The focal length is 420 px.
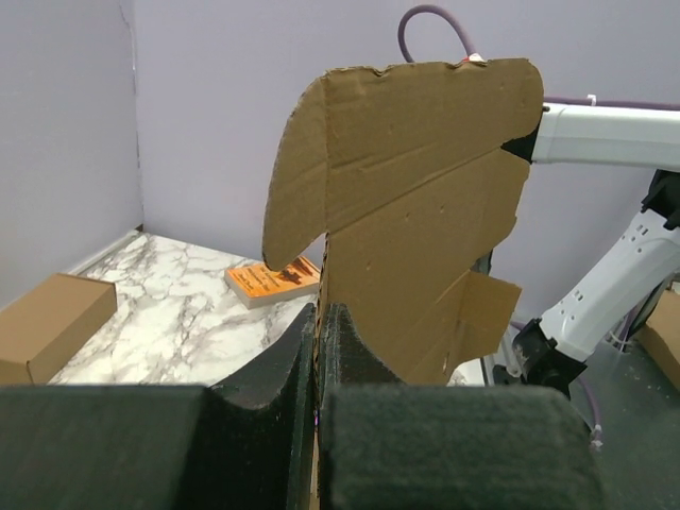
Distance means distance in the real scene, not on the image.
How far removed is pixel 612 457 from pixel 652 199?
366mm

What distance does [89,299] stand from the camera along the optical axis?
0.594 metres

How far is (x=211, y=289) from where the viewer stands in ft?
2.474

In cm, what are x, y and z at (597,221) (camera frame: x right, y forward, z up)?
(47.5, 77.4, 7.3)

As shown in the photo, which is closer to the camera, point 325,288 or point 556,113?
point 325,288

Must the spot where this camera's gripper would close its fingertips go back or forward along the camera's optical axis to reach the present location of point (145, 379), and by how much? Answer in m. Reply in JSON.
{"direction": "forward", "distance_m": 0.402}

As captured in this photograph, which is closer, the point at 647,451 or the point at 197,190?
the point at 647,451

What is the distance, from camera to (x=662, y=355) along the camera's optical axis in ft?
2.529

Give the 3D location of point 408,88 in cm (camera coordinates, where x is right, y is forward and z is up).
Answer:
(2.3, 15.0, 6.2)

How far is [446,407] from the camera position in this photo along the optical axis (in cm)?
3.2

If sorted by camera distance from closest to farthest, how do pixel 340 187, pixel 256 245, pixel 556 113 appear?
pixel 340 187
pixel 556 113
pixel 256 245

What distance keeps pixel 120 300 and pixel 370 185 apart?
65.7cm

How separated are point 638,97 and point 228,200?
29.99 inches

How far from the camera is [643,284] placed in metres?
0.474

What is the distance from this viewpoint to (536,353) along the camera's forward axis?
0.547m

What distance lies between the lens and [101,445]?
0.030 m

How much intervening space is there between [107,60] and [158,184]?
0.842 ft

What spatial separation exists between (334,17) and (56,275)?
60.1 centimetres

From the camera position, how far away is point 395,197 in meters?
0.169

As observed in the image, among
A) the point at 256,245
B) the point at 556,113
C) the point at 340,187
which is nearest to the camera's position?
the point at 340,187

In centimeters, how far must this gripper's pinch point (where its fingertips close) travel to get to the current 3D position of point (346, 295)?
1.6

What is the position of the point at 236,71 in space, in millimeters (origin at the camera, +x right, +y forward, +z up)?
(-196, 753, 344)

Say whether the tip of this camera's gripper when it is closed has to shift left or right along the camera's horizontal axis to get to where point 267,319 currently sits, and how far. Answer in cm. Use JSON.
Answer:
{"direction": "left", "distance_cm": 12.3}

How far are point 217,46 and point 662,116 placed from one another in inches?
26.70

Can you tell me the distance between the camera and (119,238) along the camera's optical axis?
0.854 metres

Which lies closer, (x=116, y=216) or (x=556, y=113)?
(x=556, y=113)

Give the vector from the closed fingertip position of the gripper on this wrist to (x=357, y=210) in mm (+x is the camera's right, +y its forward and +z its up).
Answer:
(12, 0, 36)
